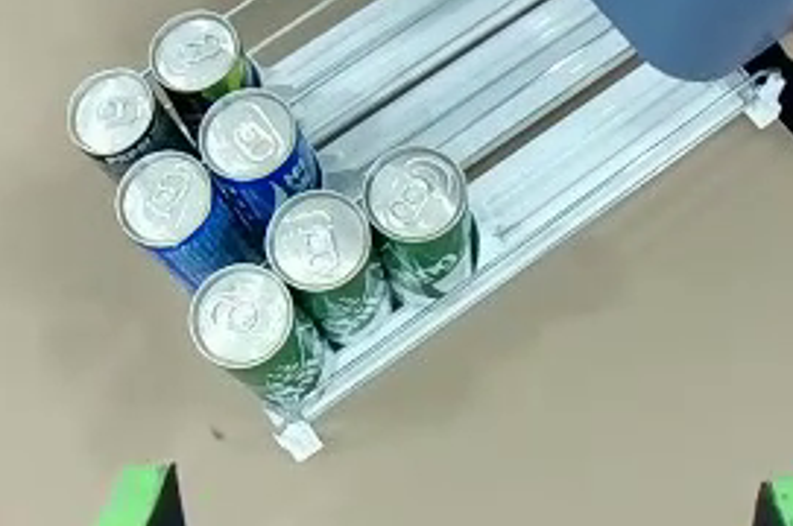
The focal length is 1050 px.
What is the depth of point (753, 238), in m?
0.65
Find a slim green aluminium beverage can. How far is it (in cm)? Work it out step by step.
Pixel: (414, 185)
Edge pixels: (382, 236), (468, 209)
Size in pixels = sqrt((468 - 382)^2 + (236 - 209)^2) = 90 px
Real size: about 4.4 cm
Distance = focal length * real size / size in pixels = 1050 * 4.4 / 90 = 51.3 cm
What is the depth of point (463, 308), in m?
0.64
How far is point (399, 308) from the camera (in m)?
0.63
